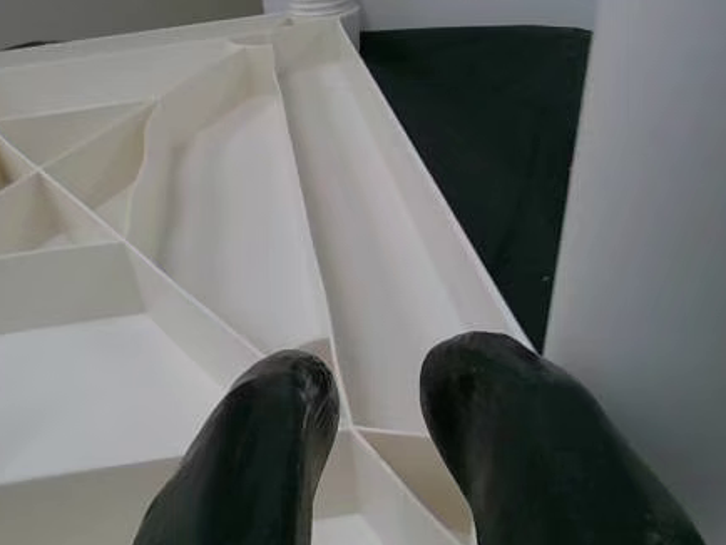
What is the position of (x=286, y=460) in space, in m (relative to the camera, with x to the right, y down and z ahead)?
(-0.008, 0.019, 0.069)

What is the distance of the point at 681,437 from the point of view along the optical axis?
0.088 meters

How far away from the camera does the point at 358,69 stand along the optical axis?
42.0 centimetres

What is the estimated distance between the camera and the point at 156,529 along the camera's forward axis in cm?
6.5

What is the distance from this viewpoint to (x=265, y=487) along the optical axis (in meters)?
0.065

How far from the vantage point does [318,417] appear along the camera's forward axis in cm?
8.4

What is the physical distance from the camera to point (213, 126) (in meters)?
0.388

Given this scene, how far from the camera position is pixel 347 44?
1.475 feet

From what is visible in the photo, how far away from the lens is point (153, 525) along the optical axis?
2.58 inches

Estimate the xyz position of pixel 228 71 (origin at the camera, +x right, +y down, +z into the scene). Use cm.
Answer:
(-8.2, -12.2, 41.0)

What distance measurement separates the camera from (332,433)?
0.091m

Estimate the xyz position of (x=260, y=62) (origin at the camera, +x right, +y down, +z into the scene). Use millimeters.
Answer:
(-67, -135, 440)
